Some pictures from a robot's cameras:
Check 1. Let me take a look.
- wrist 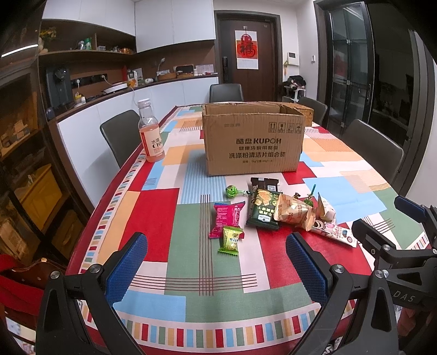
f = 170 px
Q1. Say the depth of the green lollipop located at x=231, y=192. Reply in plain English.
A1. The depth is 0.333 meters.

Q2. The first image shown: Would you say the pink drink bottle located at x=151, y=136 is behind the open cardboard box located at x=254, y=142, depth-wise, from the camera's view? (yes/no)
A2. yes

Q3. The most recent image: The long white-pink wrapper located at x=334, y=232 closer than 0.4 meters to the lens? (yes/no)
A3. yes

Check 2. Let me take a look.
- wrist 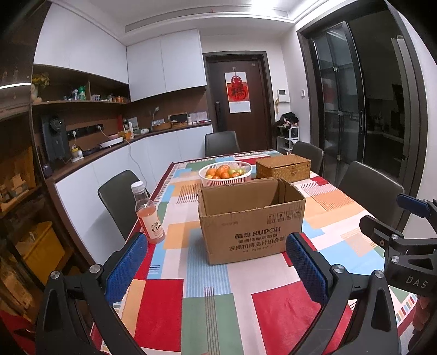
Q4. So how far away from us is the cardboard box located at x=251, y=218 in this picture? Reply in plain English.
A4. Looks like 0.328 meters.

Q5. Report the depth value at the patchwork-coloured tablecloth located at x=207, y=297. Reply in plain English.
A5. 0.301 meters.

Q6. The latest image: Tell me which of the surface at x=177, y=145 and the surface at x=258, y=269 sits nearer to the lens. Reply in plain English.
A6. Looks like the surface at x=258, y=269.

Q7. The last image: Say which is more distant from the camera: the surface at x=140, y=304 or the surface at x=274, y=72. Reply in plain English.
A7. The more distant is the surface at x=274, y=72.

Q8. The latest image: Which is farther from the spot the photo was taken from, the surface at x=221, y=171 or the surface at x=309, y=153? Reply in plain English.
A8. That would be the surface at x=309, y=153.

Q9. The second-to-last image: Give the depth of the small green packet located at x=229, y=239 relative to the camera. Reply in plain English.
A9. Approximately 0.245 meters.

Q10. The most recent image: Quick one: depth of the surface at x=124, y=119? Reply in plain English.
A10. 2.113 meters from the camera.

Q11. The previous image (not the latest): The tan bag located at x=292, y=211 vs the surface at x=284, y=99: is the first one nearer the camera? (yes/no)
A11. yes

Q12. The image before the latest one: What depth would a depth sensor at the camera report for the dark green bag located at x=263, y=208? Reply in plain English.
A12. Somewhere near 0.278 meters.

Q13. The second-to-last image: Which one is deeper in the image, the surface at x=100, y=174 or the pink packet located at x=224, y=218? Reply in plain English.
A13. It's the surface at x=100, y=174.

